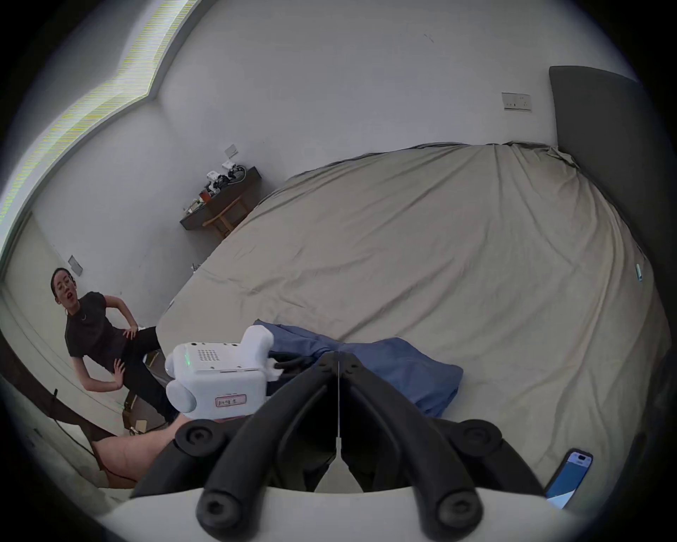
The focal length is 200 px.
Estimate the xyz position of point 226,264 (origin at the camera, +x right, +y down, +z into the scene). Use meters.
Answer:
(-0.526, -0.034, 0.852)

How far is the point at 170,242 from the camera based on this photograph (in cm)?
167.8

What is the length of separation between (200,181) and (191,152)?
0.387 meters

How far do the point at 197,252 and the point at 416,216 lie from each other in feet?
7.649

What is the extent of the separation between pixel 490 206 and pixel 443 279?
0.309 m

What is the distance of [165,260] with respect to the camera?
1644 millimetres

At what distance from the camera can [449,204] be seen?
521 millimetres

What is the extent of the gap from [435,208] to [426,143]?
741 millimetres

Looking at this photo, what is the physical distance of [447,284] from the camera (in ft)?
1.177

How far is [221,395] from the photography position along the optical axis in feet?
0.533

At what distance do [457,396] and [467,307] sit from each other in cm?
15.9

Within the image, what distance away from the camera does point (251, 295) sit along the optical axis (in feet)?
1.923

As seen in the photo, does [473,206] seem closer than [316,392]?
No

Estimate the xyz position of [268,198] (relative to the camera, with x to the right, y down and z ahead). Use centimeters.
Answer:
(-49.6, -52.0, 132.1)

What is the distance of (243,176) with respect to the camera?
4.949 feet

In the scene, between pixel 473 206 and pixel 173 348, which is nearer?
pixel 473 206

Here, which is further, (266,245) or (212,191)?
(212,191)

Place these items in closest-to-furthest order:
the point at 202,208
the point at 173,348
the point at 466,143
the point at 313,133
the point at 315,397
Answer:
the point at 315,397, the point at 173,348, the point at 466,143, the point at 313,133, the point at 202,208

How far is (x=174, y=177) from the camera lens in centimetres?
159.2

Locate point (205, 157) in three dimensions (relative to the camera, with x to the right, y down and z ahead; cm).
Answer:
(-146.1, -126.0, 166.1)

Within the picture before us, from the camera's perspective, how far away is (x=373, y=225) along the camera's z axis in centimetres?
59.0

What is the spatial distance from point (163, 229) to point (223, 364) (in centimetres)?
232.6

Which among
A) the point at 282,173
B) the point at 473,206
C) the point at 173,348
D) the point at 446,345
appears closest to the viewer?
the point at 446,345
